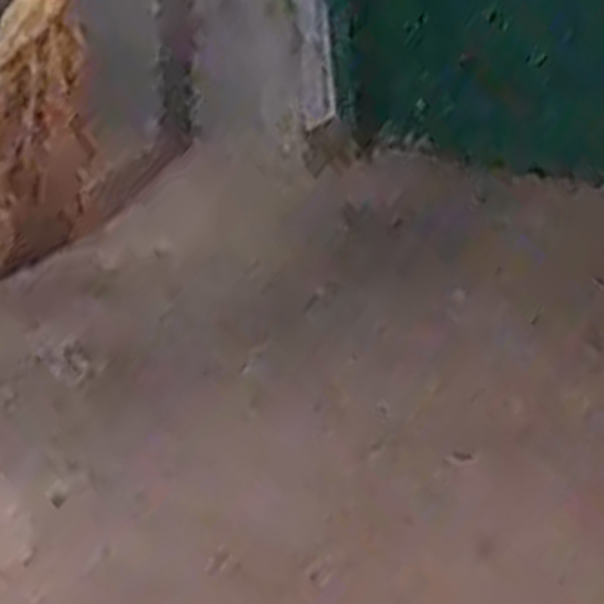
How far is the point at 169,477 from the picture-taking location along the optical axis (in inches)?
51.61

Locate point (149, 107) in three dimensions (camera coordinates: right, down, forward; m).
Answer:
(-0.188, -0.241, 1.819)

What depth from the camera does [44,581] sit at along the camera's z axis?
121.4cm

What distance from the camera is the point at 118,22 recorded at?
71.13 inches

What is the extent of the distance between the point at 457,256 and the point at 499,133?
0.436 ft

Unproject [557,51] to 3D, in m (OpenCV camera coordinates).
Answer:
(0.177, -0.173, 0.993)

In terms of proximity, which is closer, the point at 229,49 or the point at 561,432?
the point at 561,432

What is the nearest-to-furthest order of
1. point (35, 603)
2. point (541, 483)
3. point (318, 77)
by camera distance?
point (35, 603) < point (541, 483) < point (318, 77)

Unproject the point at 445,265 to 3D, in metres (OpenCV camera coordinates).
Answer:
(0.122, -0.031, 1.232)

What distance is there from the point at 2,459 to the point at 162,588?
24.5cm

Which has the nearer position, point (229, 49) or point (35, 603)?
point (35, 603)

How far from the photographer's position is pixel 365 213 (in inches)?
50.30

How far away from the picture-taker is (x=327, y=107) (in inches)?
69.14

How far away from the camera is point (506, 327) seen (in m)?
1.220

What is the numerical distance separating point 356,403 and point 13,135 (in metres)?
0.496

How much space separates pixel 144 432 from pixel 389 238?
0.986 feet

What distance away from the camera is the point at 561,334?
1.243m

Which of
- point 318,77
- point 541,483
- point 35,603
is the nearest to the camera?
point 35,603

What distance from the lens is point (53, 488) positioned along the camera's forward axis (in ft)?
4.286

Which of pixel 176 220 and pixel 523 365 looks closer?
pixel 523 365

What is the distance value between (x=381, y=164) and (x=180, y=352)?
323mm

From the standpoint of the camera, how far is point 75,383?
144.8 centimetres

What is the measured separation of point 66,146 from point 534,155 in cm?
68.8
